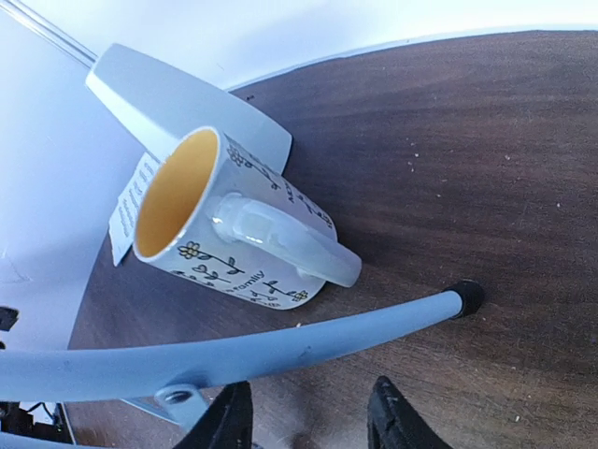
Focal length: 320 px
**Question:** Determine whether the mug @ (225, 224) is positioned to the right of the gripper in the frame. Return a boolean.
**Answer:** False

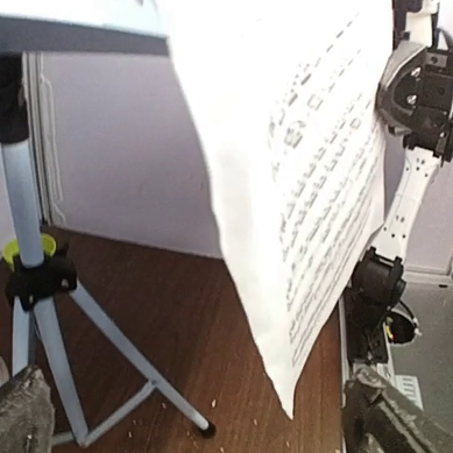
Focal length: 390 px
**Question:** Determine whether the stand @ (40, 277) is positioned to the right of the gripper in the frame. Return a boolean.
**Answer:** False

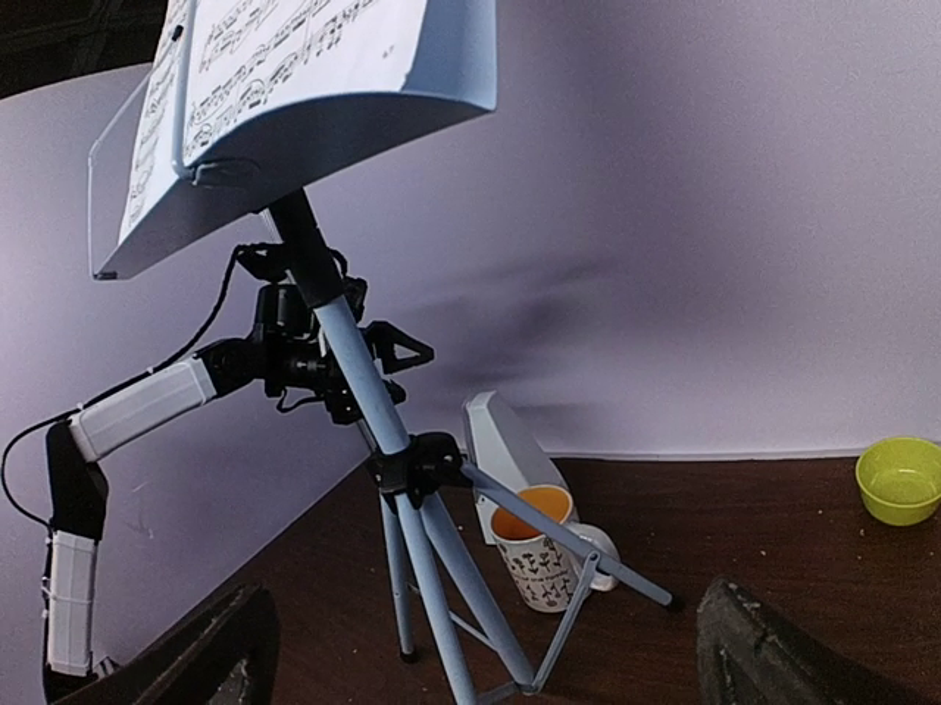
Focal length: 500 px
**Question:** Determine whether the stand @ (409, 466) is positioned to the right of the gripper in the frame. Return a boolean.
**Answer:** False

